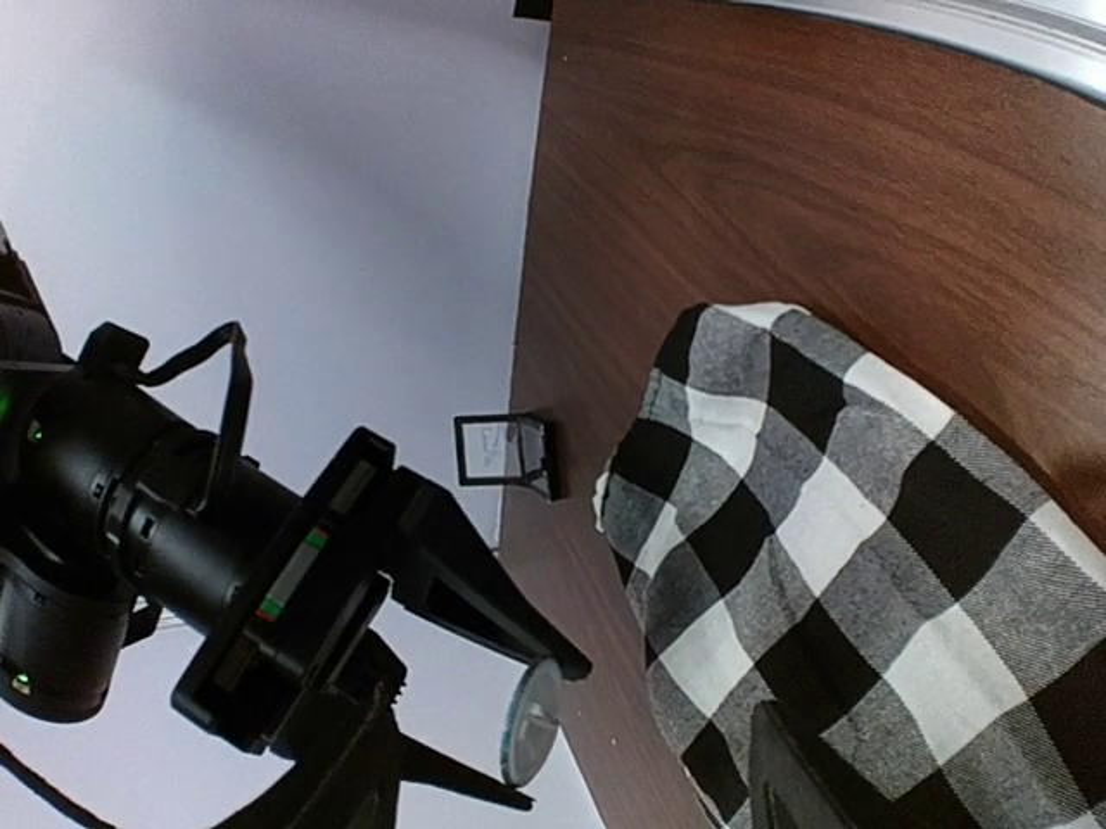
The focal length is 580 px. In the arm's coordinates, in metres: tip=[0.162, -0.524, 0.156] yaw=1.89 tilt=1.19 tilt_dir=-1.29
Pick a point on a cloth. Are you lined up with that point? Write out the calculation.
Cloth: at (835, 553)
Spot straight below the gripper: (985, 557)
Gap right in the image ≈ -0.053 m
Gap up in the image ≈ -0.028 m
Image right, in the arm's axes = (cos(yaw), sin(yaw)) = (cos(1.89), sin(1.89)) = (-0.314, 0.949)
Image up, in the arm's axes = (-sin(yaw), cos(yaw)) = (-0.949, -0.314)
Move = gap right × image right + gap up × image up = -0.053 × (-0.314, 0.949) + (-0.028) × (-0.949, -0.314) = (0.043, -0.042) m
Target = tip + move = (0.162, -0.524) + (0.043, -0.042) = (0.205, -0.566) m
Length of the move = √(0.043² + (-0.042)²) = 0.060 m
Lined up (within 0.02 m)? 0.060 ≥ 0.02, so no
